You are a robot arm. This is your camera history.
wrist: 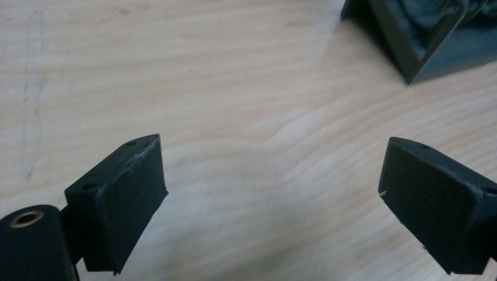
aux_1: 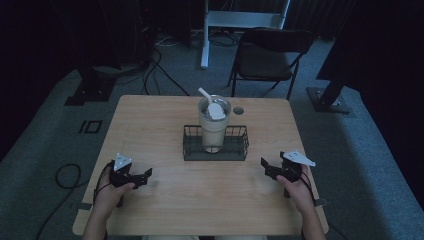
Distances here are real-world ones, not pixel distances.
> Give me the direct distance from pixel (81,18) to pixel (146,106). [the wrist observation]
114 mm
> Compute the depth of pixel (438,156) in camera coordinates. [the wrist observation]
75 mm
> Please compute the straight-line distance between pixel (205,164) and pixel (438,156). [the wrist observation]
101 mm
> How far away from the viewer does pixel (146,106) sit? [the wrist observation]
156 mm
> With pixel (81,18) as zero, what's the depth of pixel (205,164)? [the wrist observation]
-65 mm
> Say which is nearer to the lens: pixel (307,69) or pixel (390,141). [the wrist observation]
pixel (390,141)
